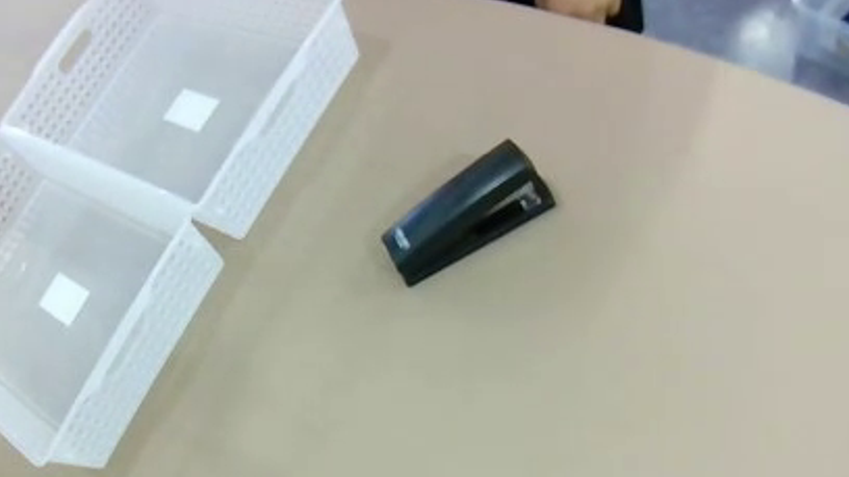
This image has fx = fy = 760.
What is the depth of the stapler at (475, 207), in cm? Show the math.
Actual size ~ 11.3 cm
Edge pixels: (393, 261), (536, 169)
Size in pixels = sqrt((536 - 393)**2 + (261 - 169)**2) = 170 px
Depth = focal length * actual size / size in pixels = 760 * 11.3 / 170 = 50.5 cm
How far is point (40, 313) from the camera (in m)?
0.660
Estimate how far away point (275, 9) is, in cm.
62.3
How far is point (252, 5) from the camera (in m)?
0.637
